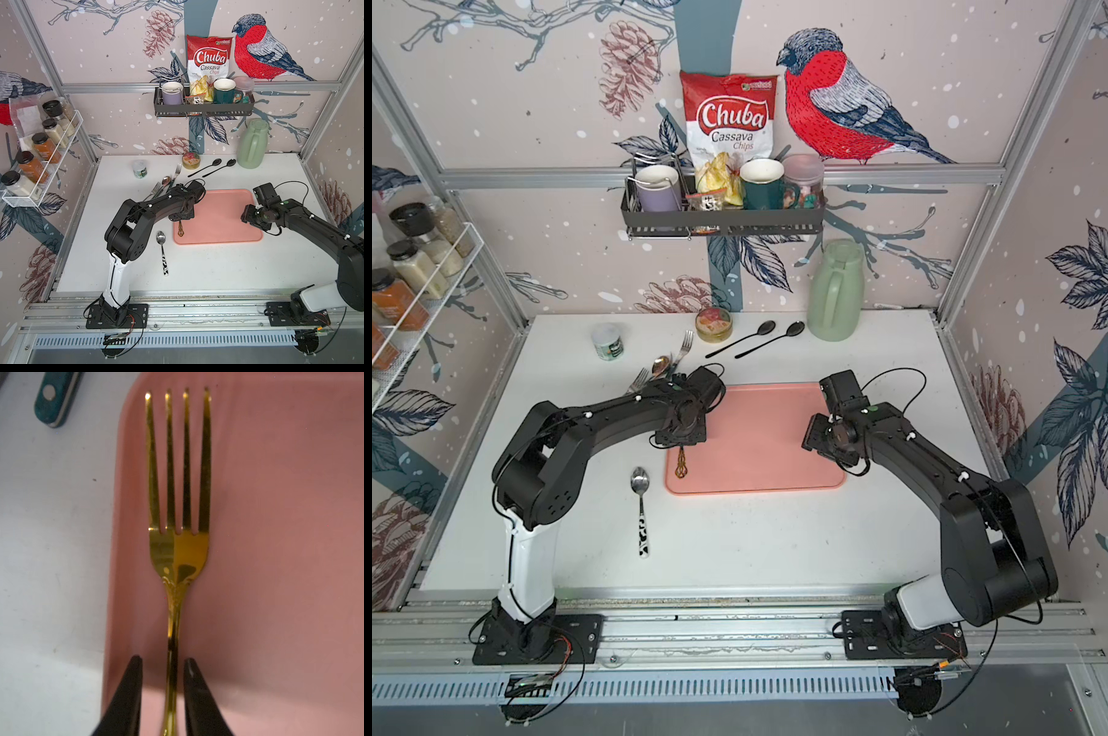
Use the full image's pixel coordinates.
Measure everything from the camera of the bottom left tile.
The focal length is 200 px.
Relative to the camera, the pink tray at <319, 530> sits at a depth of 85mm.
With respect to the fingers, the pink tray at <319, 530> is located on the right.
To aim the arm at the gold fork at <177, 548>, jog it 5mm right and 49mm up.
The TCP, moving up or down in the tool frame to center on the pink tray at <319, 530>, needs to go 57mm up.
